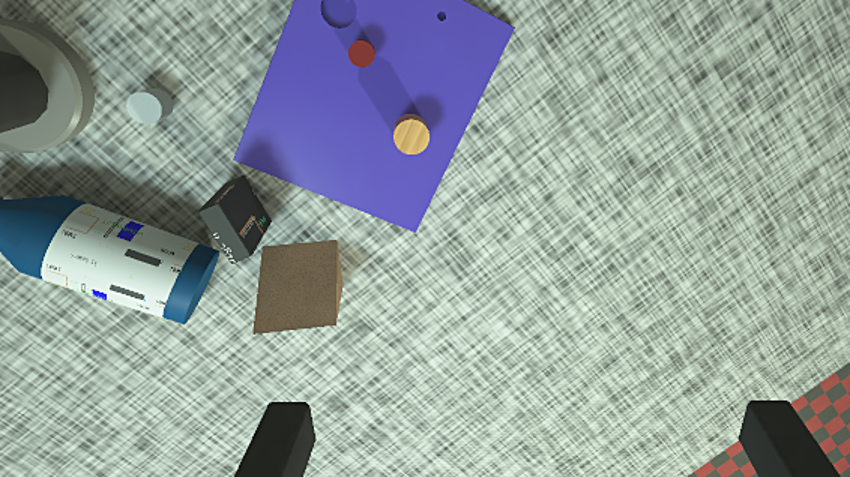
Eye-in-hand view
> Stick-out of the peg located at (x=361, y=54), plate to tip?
About 2cm
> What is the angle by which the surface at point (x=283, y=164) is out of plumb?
About 90°
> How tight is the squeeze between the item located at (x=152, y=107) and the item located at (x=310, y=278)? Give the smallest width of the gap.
About 12cm
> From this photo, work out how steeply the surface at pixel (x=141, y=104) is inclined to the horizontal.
About 0°
